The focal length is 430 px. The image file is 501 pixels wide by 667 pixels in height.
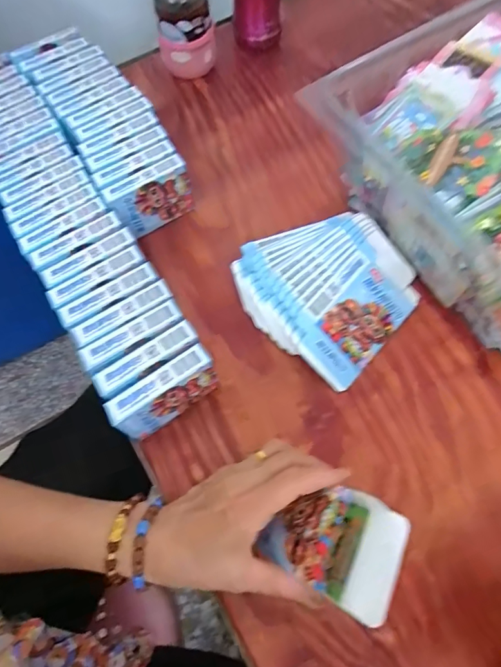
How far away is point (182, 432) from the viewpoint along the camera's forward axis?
40.4cm

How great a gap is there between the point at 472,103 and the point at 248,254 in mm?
250

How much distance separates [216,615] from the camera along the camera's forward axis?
2.859 ft

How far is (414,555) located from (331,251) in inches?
11.00

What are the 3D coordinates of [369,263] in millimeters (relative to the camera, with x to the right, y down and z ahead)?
(119, -70, 428)

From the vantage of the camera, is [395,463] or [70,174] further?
[70,174]

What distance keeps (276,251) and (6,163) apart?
1.017 feet

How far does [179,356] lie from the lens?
363mm

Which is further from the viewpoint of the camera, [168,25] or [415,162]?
[168,25]

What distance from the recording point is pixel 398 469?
1.256 feet

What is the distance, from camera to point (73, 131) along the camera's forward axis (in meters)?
0.485

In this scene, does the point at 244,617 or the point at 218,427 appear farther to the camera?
the point at 218,427

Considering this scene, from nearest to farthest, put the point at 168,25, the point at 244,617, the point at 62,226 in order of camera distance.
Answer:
the point at 244,617 < the point at 62,226 < the point at 168,25

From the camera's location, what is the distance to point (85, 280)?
40.0cm

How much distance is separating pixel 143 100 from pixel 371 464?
1.540 ft

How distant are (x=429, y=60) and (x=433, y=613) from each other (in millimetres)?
507

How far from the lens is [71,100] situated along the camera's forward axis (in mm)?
507

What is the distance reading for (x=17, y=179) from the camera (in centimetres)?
46.2

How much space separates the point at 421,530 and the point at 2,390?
3.551ft

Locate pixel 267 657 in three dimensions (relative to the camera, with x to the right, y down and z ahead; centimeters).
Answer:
(1.3, 24.4, 32.5)

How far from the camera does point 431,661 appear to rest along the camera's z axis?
1.049 feet

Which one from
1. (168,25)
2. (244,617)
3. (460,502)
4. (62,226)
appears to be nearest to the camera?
(244,617)

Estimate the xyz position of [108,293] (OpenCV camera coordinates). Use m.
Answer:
(-0.129, -0.036, 0.393)
